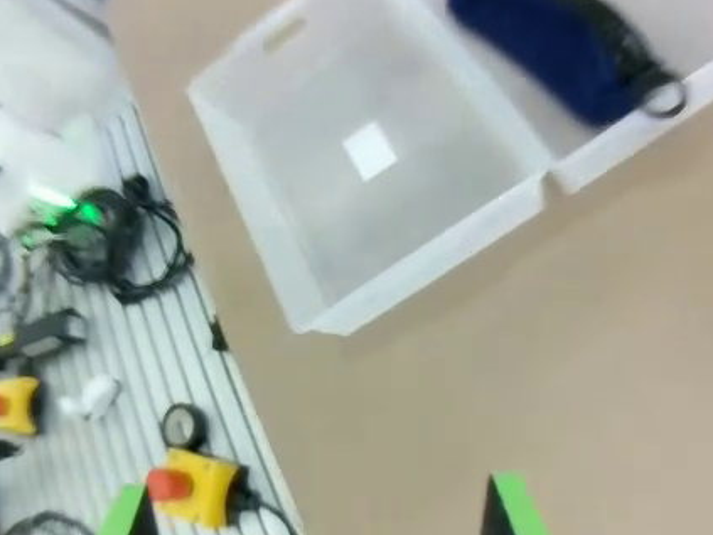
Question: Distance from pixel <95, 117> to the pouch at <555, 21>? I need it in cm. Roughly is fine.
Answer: 82 cm

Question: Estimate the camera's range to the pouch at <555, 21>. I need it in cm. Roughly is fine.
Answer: 42 cm

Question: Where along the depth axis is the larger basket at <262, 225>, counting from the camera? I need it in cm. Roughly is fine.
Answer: 50 cm

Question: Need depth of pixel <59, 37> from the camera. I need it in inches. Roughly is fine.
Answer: 72 in

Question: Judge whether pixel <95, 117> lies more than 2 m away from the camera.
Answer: No

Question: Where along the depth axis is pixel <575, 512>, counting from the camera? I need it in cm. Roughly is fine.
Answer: 39 cm

